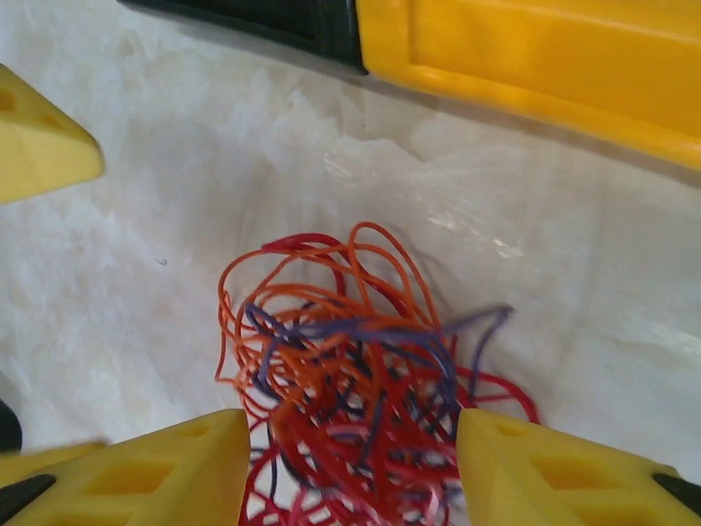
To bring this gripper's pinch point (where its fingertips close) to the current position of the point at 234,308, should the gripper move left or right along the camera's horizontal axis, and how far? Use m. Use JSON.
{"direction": "left", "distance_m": 0.051}

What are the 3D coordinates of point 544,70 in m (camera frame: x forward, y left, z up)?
(0.099, -0.045, 0.045)

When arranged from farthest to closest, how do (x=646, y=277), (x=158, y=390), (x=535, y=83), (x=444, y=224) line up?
(x=158, y=390)
(x=444, y=224)
(x=646, y=277)
(x=535, y=83)

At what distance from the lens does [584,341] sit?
12.9 cm

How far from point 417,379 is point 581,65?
0.317 feet

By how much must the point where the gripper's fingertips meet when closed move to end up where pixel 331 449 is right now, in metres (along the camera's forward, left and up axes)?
(0.032, 0.006, -0.018)

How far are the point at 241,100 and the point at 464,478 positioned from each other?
165mm

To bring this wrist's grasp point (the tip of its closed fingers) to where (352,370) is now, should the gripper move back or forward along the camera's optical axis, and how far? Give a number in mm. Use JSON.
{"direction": "forward", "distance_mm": 41}

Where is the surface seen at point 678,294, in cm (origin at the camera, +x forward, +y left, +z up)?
(11.9, -9.1, -0.7)

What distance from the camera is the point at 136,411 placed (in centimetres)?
21.9

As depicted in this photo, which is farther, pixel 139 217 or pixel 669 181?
pixel 139 217

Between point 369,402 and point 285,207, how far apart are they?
3.35 inches

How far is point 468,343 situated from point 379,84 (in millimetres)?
97

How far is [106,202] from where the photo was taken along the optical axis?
0.737 ft

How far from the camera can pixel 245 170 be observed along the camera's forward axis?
0.18 m

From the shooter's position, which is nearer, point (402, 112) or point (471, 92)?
point (471, 92)

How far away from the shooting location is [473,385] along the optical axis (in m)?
0.14

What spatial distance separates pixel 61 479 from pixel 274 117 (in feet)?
0.48

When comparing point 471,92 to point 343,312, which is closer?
point 471,92

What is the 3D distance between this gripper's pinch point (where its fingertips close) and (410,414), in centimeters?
4.9

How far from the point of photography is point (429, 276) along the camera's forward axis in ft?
0.49

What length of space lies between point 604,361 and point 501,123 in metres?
0.08

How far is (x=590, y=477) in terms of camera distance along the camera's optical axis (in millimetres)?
69

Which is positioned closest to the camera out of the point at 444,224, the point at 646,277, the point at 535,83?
the point at 535,83

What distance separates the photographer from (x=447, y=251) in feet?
0.48

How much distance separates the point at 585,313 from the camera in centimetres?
12.9

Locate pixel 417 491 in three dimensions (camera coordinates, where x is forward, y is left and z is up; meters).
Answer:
(0.131, -0.021, -0.069)
